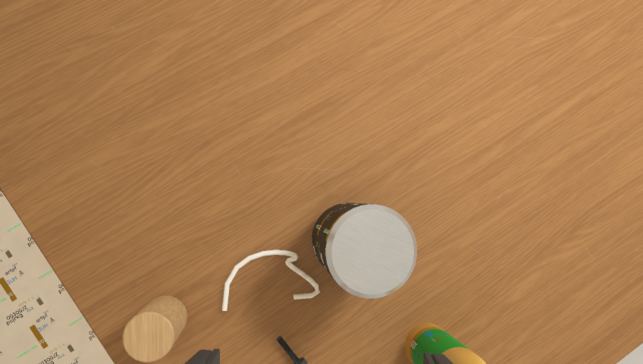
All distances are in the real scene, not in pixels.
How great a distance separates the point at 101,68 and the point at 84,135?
2.65 inches

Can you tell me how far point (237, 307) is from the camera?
1.400 ft

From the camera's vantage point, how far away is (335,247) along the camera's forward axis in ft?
1.085

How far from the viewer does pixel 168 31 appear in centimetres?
42.8

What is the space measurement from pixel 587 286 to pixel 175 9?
0.529 metres

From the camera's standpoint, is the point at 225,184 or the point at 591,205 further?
the point at 591,205

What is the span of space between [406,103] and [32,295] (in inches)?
51.18

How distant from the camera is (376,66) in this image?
45.4 centimetres

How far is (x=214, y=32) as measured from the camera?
434mm

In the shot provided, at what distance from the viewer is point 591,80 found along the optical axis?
1.596ft

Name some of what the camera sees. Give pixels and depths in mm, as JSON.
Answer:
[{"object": "can", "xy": [365, 248], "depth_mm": 334}, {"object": "bolt", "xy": [290, 352], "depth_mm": 422}, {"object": "cylinder", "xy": [155, 329], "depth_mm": 357}]

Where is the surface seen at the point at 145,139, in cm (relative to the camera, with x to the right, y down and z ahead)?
(-17.2, -4.1, 42.1)

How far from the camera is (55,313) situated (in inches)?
49.77

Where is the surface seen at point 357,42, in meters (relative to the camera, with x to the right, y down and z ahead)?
(0.038, -0.148, 0.453)

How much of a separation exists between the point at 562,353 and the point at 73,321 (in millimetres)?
1299

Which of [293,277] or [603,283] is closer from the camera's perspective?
[293,277]

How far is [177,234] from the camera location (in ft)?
1.384
